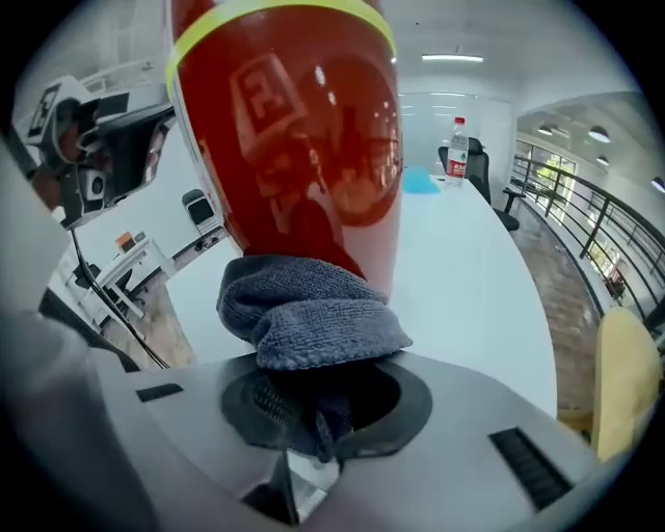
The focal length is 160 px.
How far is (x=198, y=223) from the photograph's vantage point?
2.531 m

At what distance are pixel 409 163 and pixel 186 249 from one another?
5916 millimetres

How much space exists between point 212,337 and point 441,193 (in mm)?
601

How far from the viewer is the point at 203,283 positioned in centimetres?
23.8

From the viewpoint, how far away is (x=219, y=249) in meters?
0.329

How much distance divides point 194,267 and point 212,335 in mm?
221

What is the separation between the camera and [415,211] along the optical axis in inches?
12.34

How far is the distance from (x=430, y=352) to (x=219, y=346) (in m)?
0.212

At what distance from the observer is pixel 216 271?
259mm

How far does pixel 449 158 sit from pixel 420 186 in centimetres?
15.8

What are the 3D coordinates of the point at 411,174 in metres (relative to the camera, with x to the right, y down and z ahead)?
(0.276, -0.304, 0.452)

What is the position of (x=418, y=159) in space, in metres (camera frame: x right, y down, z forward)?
(2.444, -2.909, 3.547)

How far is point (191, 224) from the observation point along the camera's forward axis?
2466mm

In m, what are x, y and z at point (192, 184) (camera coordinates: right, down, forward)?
(-2.642, -1.531, 2.238)

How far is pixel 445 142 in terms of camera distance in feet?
9.543

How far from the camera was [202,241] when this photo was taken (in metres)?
2.487

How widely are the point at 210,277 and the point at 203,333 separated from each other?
0.407ft

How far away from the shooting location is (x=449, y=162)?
1.256 ft
